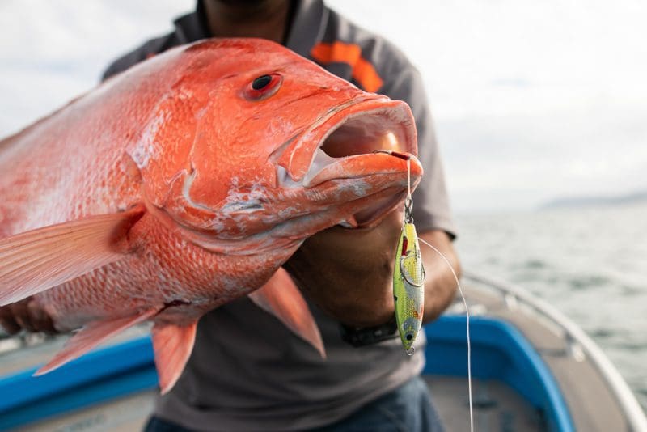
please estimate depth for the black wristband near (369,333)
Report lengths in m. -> Close to 0.781 meters.
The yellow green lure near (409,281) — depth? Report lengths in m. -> That's 0.542 meters.
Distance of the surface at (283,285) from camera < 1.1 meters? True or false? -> true
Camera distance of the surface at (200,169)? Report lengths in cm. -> It's 60.7 centimeters away.
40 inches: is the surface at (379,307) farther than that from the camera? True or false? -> false
